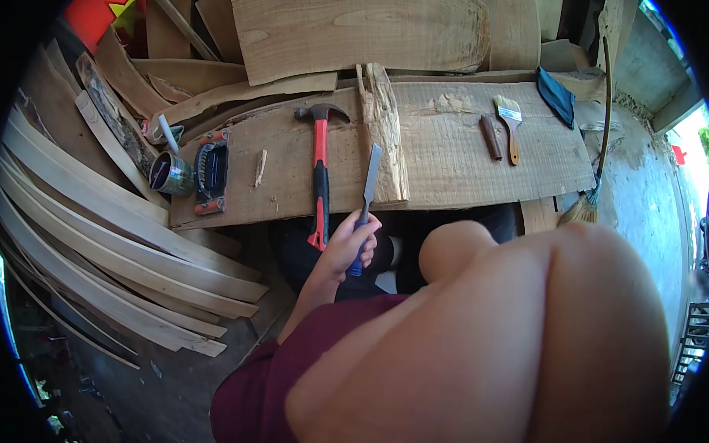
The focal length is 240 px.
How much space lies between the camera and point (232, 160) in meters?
0.542

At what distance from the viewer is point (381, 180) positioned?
450mm

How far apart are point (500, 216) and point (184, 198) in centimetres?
84.8

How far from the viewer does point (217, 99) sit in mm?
545

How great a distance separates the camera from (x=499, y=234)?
1.742 ft

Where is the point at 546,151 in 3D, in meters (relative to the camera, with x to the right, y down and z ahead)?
(0.498, -0.186, 0.452)

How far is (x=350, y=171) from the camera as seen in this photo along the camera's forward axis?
50.5 centimetres

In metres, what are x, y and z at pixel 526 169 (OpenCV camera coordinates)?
(0.413, -0.129, 0.457)

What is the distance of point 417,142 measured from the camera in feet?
1.617

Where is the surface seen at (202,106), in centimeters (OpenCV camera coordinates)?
(-45.8, -34.8, 55.0)

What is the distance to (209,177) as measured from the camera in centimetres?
51.4

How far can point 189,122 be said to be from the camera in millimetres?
630

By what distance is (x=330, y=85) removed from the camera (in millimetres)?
522

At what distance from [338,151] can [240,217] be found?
0.279 m
